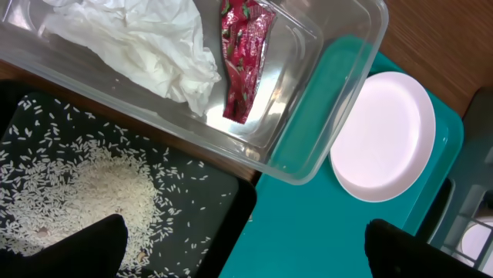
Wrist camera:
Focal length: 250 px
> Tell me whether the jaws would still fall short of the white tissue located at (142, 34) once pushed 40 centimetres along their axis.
nope
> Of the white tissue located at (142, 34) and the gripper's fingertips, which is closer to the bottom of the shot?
The gripper's fingertips are closer to the bottom edge than the white tissue located at (142, 34).
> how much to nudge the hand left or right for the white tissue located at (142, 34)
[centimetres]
Looks like 9.7 centimetres to the left.
